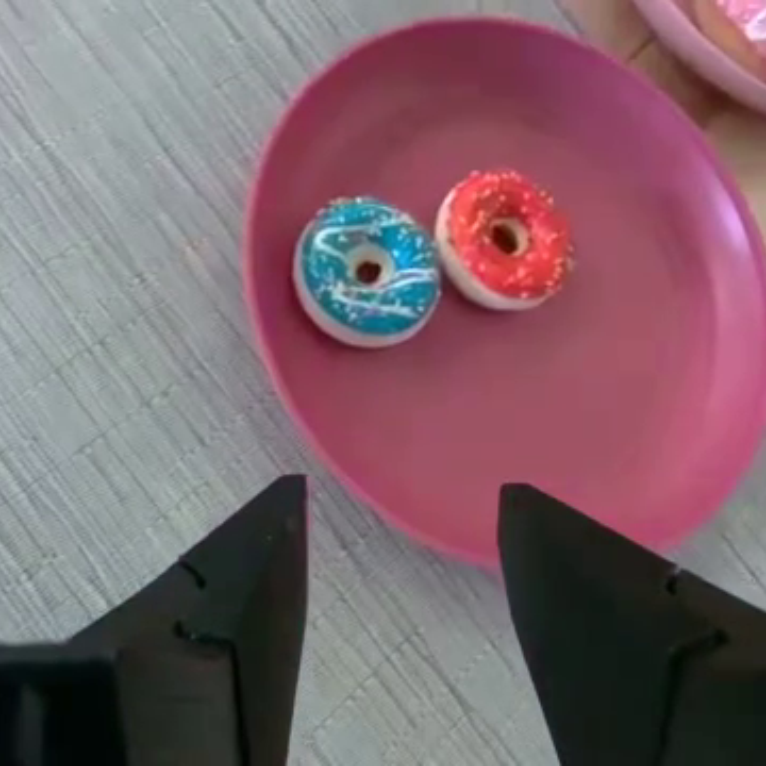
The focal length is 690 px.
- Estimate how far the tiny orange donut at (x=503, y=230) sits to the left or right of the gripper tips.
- About 4.3 centimeters to the right, I think.
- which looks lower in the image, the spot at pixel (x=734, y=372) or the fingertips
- The fingertips are lower in the image.
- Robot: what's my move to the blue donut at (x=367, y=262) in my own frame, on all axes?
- It's 0.5 centimeters to the left, 1.7 centimeters up and 13.5 centimeters forward.
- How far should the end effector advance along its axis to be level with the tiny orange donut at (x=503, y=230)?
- That'd be 15.2 centimeters.
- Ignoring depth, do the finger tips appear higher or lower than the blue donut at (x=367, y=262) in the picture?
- The finger tips are lower in the picture.
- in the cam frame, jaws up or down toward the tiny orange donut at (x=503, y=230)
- It has to go up to point at the tiny orange donut at (x=503, y=230).
